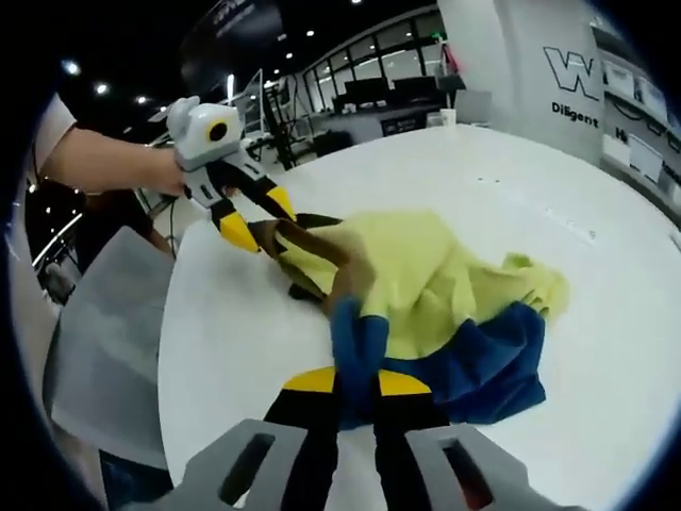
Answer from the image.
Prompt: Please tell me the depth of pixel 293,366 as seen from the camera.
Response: 17.3cm.

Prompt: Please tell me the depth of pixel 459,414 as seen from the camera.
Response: 11.1cm.

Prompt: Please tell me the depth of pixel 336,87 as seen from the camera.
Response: 433.5cm.

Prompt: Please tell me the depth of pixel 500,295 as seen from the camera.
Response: 13.7cm.

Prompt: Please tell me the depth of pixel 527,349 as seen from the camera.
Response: 11.1cm.

